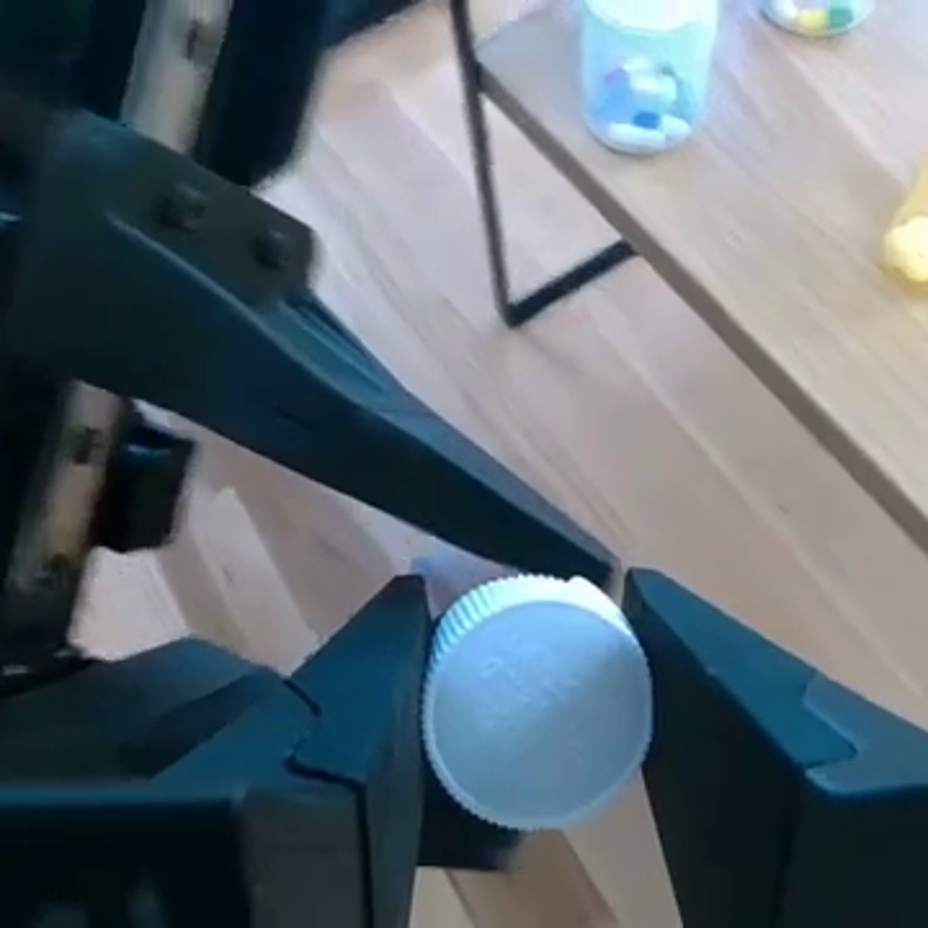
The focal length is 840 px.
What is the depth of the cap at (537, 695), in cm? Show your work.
Real size ≈ 2.7 cm
Endpoints: (537, 576), (537, 828)
Size in the image = 828 − 576 = 252 px
Depth = focal length × real size / size in the image = 840 × 2.7 / 252 = 9.0 cm
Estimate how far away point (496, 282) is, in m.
0.366
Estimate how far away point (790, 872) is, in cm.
6.1
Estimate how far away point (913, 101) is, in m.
0.231
